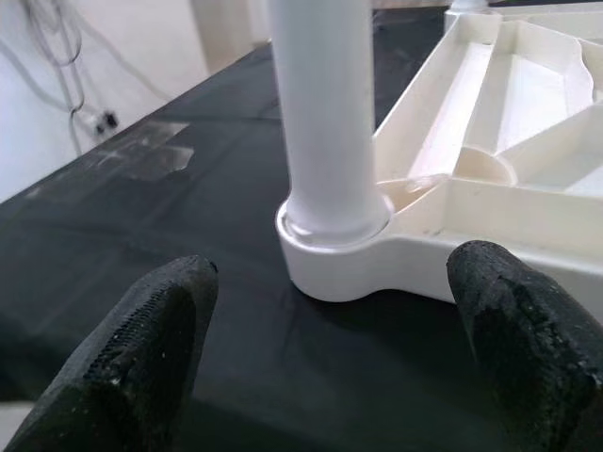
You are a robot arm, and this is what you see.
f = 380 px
* **the white leg at (324, 103) distance to camera:** 16.5 centimeters
* **the white leg at (324, 103)–point (187, 123) distance:** 43.1 centimeters
* **depth reading for point (507, 380):** 7.4 centimeters
* **depth reading for point (14, 207):** 40.8 centimeters
* **closer to viewer point (118, 163) vs point (10, 375):** point (10, 375)
